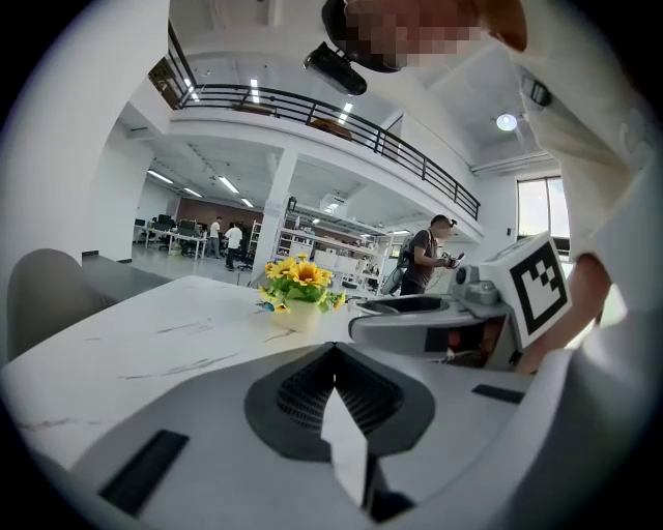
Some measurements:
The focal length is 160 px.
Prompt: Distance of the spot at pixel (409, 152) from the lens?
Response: around 9.3 feet

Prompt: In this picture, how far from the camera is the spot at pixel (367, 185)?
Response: around 9.3 feet

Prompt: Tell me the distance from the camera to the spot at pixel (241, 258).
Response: around 18.1 feet

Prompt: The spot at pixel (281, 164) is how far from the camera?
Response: around 6.6 feet

